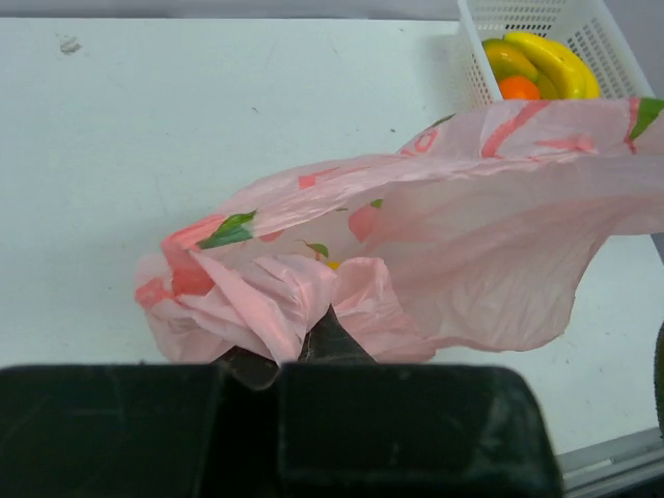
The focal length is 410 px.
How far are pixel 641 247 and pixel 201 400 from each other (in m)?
0.786

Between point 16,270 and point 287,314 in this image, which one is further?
point 16,270

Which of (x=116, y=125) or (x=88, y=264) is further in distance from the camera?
(x=116, y=125)

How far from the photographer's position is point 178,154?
541 mm

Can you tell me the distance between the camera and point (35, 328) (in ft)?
1.461

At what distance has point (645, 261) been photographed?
2.054ft

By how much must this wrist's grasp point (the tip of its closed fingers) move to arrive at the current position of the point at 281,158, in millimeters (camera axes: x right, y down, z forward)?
(-54, -148, 417)

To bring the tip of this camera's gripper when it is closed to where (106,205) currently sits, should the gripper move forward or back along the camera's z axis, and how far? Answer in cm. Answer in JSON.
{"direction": "forward", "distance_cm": 35.3}

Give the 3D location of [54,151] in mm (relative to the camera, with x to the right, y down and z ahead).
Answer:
(-343, -128, 512)

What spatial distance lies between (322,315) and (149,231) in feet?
1.458

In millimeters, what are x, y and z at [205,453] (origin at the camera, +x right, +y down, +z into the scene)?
(-11, 19, 38)

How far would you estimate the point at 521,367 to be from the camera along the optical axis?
0.532m

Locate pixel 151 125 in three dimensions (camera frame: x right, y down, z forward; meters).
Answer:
(-0.233, -0.173, 0.548)

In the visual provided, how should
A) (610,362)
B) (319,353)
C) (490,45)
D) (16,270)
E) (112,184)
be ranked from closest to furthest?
(319,353), (16,270), (112,184), (610,362), (490,45)

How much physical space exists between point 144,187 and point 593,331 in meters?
0.643

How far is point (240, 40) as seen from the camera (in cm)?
61.7

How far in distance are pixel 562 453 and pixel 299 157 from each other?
517 mm

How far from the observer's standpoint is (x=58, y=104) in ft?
1.748

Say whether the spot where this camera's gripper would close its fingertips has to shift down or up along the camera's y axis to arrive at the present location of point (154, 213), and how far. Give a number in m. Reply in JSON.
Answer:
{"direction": "up", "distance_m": 0.067}

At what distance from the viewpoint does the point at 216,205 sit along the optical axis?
1.728 ft

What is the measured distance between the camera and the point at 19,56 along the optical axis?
0.544 meters

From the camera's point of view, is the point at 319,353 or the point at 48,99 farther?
the point at 48,99

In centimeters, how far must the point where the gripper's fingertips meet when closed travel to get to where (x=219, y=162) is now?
44.3

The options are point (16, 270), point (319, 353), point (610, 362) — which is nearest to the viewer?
point (319, 353)

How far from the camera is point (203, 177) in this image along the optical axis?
0.536 meters

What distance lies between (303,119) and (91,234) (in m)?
0.321

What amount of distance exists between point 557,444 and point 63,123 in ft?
2.482
